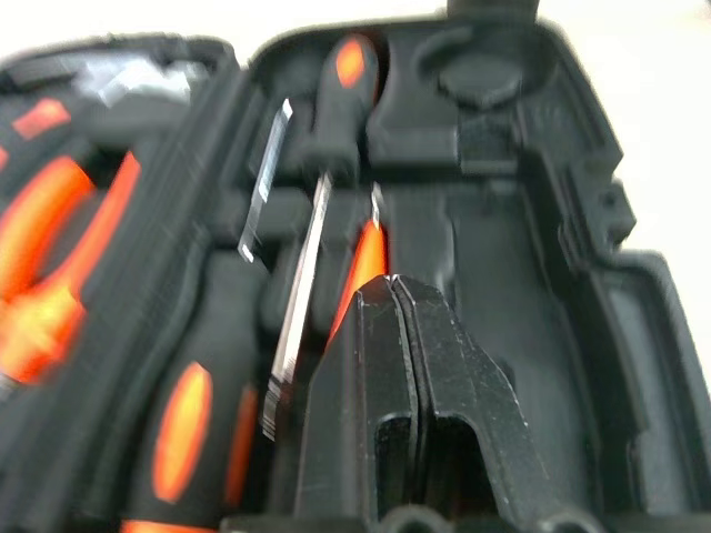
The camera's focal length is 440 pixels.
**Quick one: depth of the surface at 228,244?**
14.6 cm from the camera.

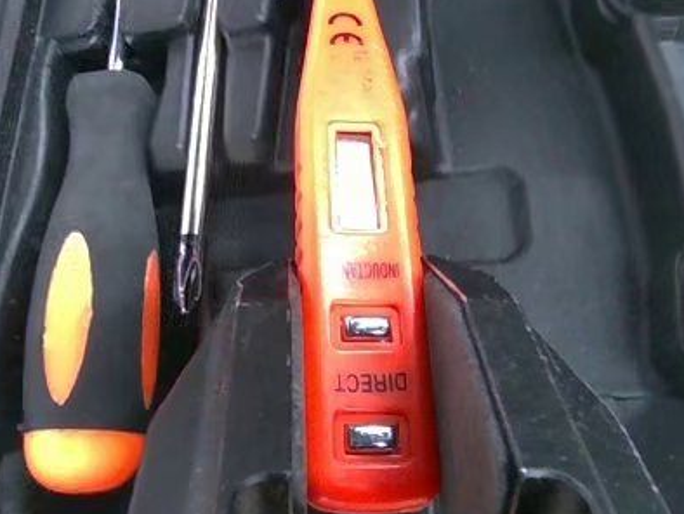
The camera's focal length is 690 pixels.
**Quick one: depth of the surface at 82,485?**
11.3 cm from the camera.

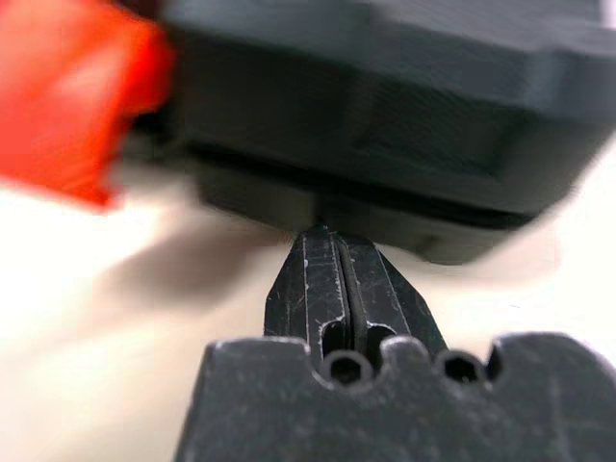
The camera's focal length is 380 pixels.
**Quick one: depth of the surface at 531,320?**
10.6 cm from the camera.

